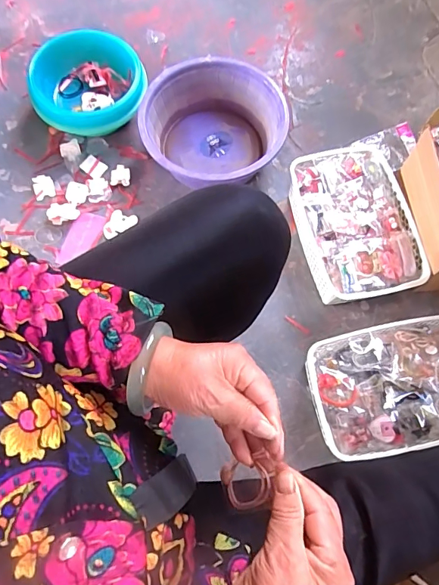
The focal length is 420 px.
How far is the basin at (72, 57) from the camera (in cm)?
90.5
